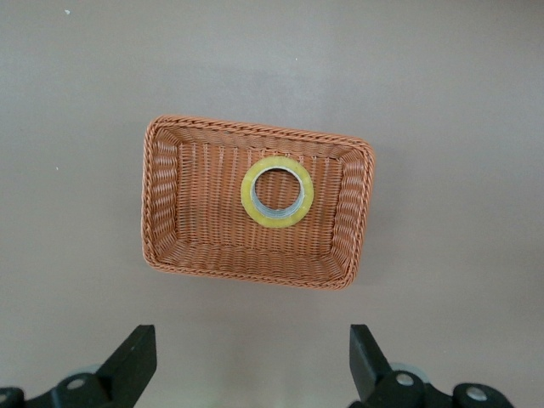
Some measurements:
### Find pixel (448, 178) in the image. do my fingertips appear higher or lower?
lower

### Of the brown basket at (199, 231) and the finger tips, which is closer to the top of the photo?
the brown basket at (199, 231)

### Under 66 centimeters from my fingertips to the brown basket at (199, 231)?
yes

